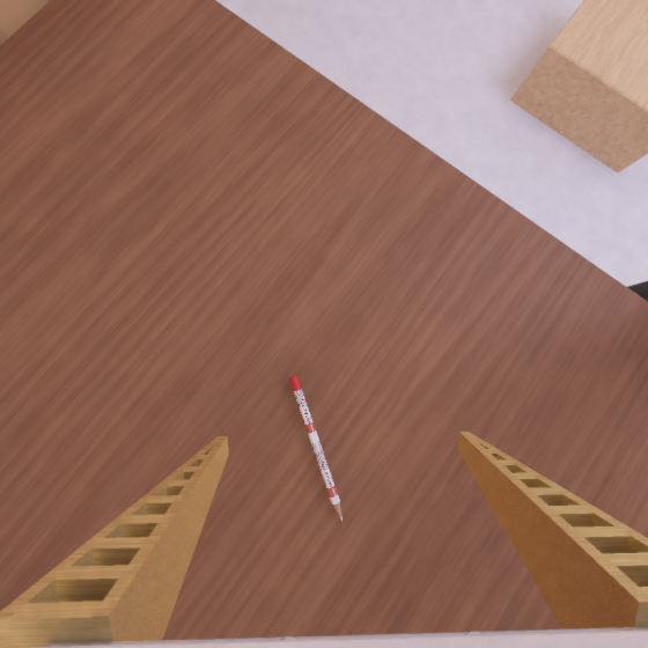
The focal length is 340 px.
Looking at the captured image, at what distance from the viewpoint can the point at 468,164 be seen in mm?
1128

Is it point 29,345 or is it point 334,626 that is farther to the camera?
point 29,345

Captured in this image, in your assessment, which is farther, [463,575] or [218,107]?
[218,107]

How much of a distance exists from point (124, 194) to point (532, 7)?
1679 millimetres

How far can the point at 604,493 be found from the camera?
0.990 ft

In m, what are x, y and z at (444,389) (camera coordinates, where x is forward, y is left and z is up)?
(0.311, -0.111, -0.060)

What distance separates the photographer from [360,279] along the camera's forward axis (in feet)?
1.06

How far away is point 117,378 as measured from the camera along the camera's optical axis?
30.1 cm

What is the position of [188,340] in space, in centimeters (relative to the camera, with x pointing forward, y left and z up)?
(30.8, 12.4, -1.5)

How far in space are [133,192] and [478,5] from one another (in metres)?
1.56

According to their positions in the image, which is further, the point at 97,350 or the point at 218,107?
the point at 218,107

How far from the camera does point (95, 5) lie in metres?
0.36

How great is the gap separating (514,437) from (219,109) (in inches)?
16.91

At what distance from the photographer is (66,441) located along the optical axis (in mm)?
291

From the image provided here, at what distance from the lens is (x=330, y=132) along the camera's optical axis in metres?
0.35

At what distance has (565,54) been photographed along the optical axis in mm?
972

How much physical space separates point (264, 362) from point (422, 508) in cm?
18.9
